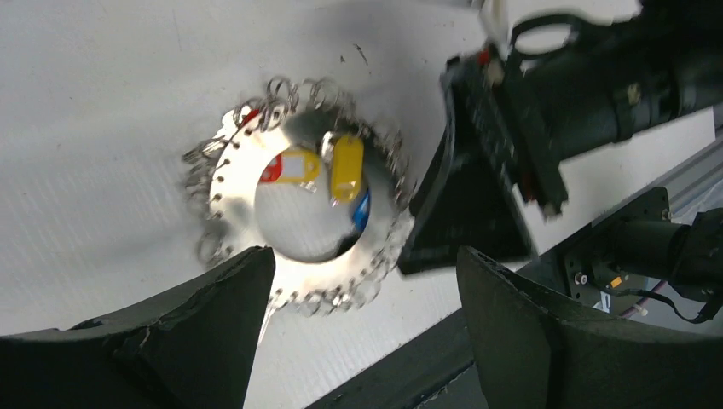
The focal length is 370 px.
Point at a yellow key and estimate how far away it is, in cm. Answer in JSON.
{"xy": [347, 159], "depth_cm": 27.5}
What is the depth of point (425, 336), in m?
0.328
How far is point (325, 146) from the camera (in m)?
0.274
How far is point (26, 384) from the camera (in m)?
0.047
